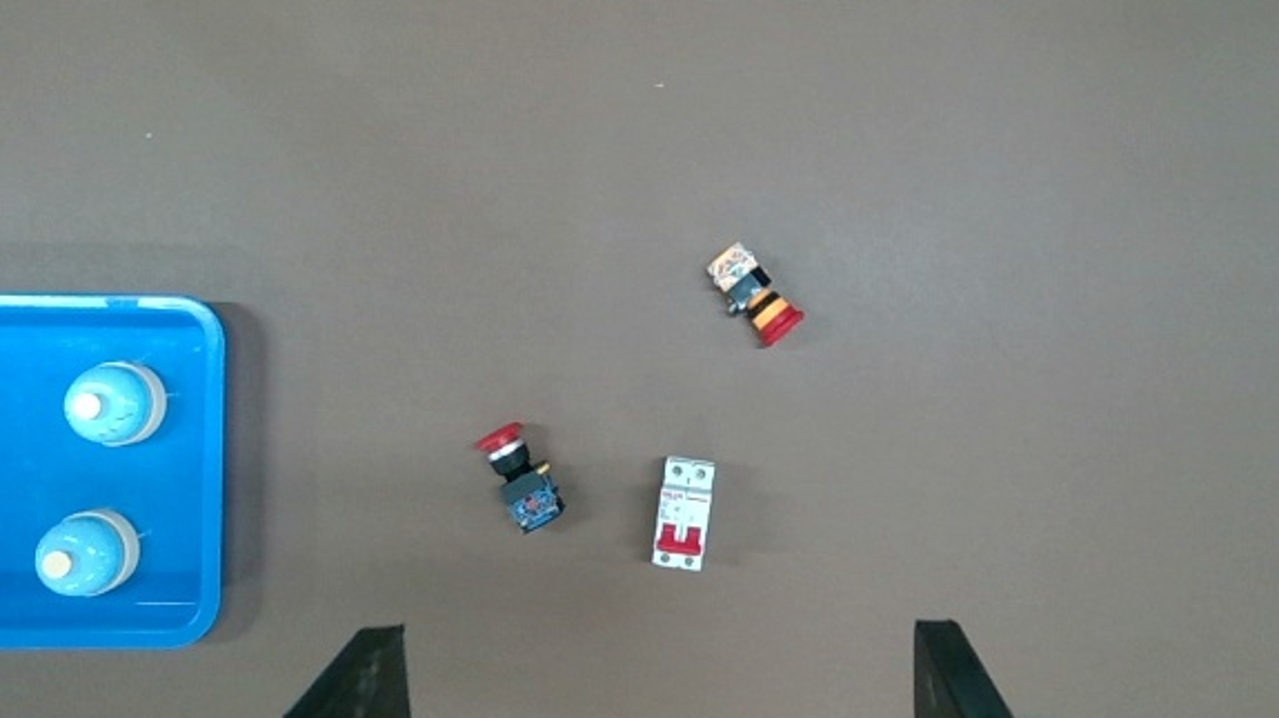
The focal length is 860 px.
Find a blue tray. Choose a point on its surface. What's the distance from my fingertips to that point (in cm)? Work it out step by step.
Where the fingertips would meet: at (660, 639), depth ~ 16.4 cm
Blue tray: at (161, 479), depth ~ 66.5 cm
Ahead = object depth - fingertip depth = 66.5 - 16.4 = 50.1 cm
Right of the fingertips ~ -42.3 cm
Down from the fingertips ~ 6.0 cm
Straight-line distance = sqrt(ahead**2 + right**2 + down**2) = sqrt(50.1**2 + (-42.3)**2 + 6.0**2) = 65.8 cm
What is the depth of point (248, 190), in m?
0.67
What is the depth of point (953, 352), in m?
0.67
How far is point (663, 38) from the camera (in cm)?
67.3
